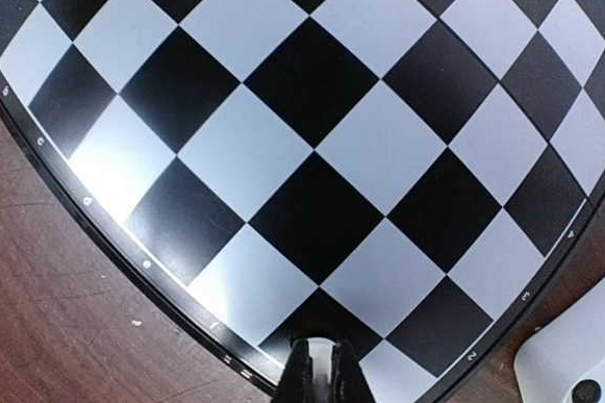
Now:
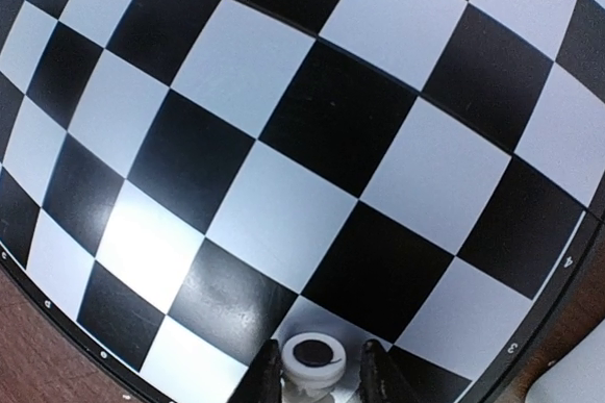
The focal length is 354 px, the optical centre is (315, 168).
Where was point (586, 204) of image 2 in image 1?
[588, 194]
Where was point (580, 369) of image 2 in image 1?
[563, 332]
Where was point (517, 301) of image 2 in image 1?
[534, 256]
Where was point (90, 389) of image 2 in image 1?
[90, 312]
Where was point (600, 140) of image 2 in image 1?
[602, 151]
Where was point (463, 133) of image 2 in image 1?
[521, 119]
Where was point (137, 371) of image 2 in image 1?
[186, 285]
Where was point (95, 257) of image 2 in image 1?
[176, 154]
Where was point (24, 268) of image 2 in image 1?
[67, 157]
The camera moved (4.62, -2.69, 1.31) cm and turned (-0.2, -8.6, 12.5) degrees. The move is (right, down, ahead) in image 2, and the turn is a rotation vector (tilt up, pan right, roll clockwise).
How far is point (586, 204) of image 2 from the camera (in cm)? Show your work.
Same point in image 1: (588, 194)
Lens distortion: too large to triangulate
Depth by eye ≈ 8.6 cm
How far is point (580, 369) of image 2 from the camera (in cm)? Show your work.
Same point in image 1: (563, 332)
Lens distortion: too large to triangulate
Depth by eye ≈ 8.9 cm
